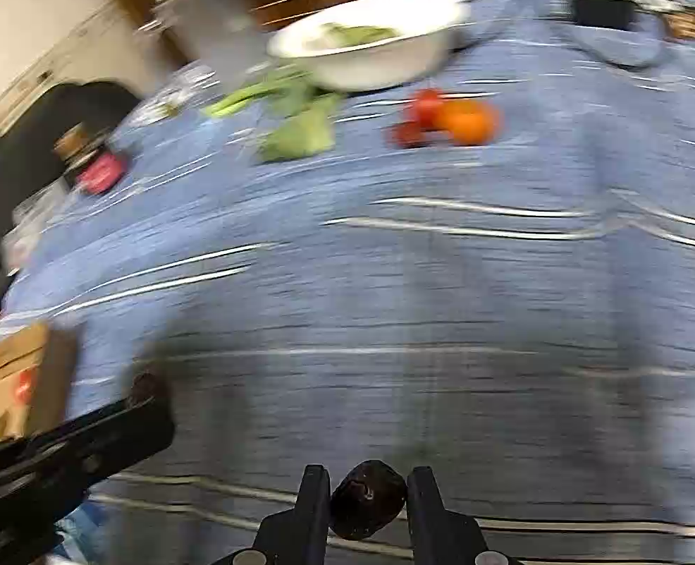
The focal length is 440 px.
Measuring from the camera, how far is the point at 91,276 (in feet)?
1.118

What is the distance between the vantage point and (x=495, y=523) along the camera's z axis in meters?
0.128

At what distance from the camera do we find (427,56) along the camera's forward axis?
299 millimetres

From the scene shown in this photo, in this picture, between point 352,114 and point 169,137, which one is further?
point 169,137

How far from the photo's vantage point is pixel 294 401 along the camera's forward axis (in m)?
0.190

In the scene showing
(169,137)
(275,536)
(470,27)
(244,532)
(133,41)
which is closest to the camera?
(275,536)

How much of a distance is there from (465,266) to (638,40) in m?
0.307

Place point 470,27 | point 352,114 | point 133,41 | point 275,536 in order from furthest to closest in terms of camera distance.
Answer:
1. point 133,41
2. point 470,27
3. point 352,114
4. point 275,536

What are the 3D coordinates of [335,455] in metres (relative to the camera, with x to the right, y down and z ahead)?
(-0.005, 0.070, 0.167)

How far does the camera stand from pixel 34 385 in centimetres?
23.8

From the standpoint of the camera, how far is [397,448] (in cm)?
15.9

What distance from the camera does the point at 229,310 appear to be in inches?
9.37

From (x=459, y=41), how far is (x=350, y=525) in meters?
0.389

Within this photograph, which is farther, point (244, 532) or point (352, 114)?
point (352, 114)

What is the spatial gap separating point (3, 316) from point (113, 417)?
0.413 metres

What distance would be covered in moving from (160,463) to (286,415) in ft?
0.259

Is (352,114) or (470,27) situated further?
(470,27)

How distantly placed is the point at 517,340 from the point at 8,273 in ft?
4.039

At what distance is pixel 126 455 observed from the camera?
0.127m

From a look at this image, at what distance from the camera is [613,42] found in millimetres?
283

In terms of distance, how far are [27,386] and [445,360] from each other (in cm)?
30.0

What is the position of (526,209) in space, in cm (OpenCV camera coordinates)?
(8.9, -4.0, 20.5)

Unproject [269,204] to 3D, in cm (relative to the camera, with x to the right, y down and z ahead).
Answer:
(-5.1, -5.2, 28.1)
